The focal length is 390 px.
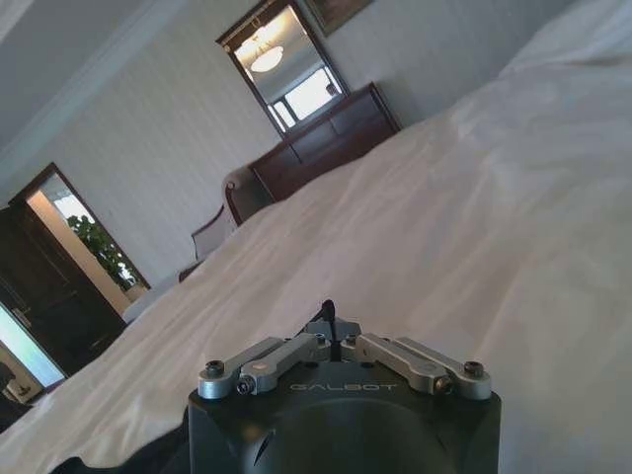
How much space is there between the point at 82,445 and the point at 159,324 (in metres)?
0.348

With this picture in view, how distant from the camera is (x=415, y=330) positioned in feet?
0.936

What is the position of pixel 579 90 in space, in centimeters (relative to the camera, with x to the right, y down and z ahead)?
(35.3, -19.8, 50.4)

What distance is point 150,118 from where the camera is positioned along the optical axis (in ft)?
11.759

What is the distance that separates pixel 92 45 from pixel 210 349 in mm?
3672

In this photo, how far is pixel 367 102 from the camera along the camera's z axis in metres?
2.672

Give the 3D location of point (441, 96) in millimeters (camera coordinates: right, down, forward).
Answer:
(1010, -1117, 2972)

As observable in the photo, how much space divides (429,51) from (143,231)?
3191mm

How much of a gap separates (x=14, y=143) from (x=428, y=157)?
4485 mm

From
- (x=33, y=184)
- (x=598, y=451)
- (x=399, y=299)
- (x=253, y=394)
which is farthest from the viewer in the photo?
(x=33, y=184)

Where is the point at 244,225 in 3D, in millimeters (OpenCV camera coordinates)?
(-246, -55, 1428)

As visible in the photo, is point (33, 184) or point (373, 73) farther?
point (33, 184)

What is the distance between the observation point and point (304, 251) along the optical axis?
0.623 metres

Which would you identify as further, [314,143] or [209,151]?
[209,151]

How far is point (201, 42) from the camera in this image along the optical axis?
322.6cm

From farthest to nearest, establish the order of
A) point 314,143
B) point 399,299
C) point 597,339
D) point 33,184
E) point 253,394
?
point 33,184 → point 314,143 → point 399,299 → point 597,339 → point 253,394

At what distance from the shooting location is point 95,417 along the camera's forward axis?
1.657 ft

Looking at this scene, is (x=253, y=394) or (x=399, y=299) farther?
(x=399, y=299)

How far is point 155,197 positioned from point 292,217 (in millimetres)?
3339

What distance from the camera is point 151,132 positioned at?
3.633 metres

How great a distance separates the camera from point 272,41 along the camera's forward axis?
3084 mm

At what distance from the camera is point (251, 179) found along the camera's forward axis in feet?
10.022

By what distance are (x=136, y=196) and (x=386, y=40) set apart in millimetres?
2768
